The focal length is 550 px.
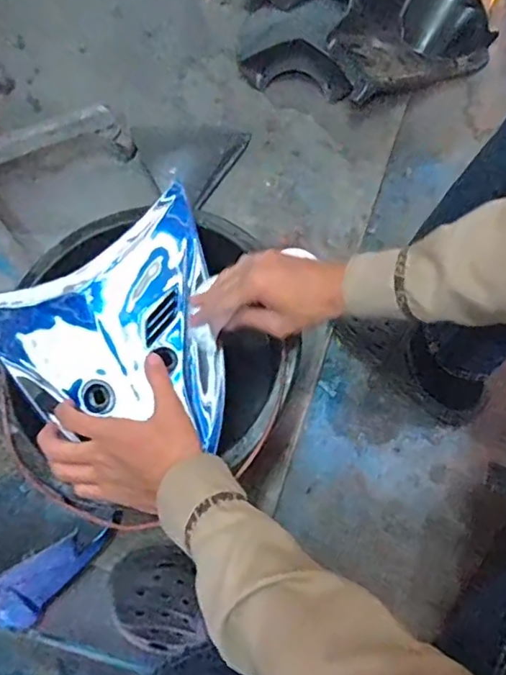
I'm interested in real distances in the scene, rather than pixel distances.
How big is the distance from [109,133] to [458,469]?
0.782m

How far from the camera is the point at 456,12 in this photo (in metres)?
0.916

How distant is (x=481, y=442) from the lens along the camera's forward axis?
787mm

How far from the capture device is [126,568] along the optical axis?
734 mm

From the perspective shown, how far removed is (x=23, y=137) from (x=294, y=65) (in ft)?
1.566

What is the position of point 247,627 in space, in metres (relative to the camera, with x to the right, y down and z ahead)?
(-0.002, 0.201, 0.401)

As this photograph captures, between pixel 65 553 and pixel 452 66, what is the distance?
0.998 meters

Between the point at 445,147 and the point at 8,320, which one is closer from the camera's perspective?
the point at 8,320

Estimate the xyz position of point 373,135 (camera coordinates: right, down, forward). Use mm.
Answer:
(214, -357, 927)

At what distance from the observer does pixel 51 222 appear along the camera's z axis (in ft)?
3.154

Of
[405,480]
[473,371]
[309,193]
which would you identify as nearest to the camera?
[473,371]

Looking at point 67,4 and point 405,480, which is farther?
point 67,4

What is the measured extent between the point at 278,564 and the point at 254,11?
95.9 centimetres

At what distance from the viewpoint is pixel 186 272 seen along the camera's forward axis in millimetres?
598

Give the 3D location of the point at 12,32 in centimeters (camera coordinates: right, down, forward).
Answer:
(-48.4, -62.0, 111.5)

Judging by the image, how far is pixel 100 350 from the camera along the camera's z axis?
22.36 inches

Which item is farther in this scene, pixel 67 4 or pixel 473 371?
pixel 67 4

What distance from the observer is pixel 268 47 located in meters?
0.948

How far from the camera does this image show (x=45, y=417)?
59.7cm

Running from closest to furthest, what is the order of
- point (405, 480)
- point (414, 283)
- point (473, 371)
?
point (414, 283)
point (473, 371)
point (405, 480)

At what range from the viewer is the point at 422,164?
3.085 ft

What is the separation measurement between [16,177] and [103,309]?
0.578 meters

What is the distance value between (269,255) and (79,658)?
0.507 metres
